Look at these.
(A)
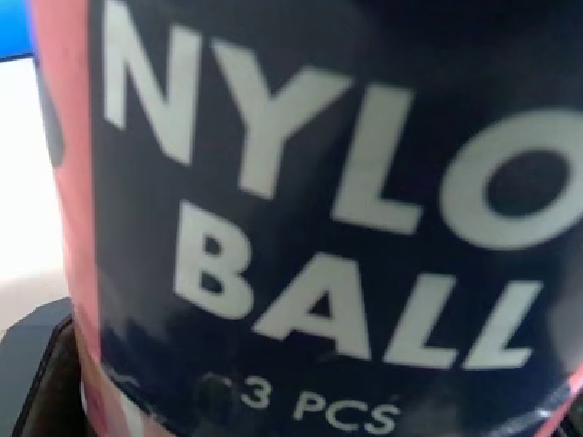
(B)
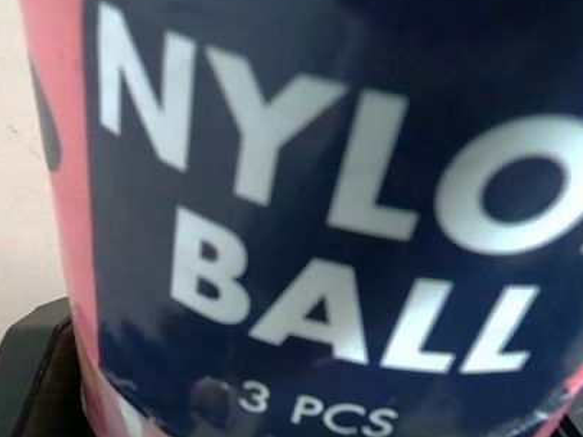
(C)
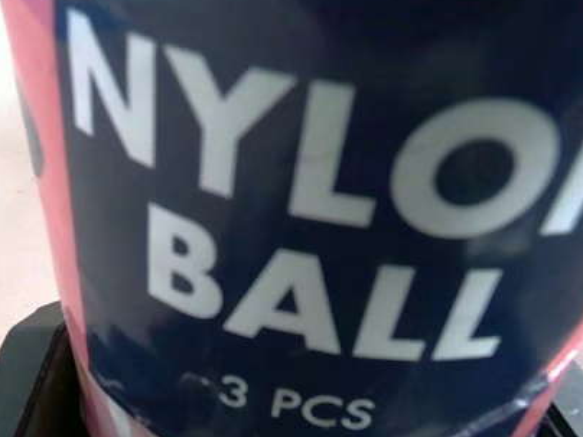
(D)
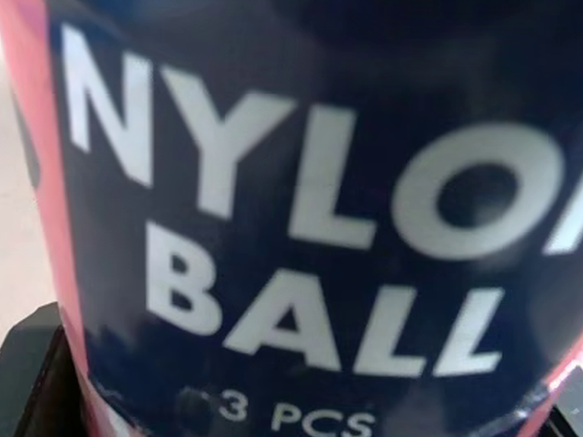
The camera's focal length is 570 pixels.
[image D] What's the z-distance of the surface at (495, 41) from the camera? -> It's roughly 3.9 cm from the lens.
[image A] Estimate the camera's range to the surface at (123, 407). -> It's about 5.8 cm away.
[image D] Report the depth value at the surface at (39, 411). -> About 6.0 cm.
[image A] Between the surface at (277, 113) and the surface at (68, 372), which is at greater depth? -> Farther: the surface at (68, 372)
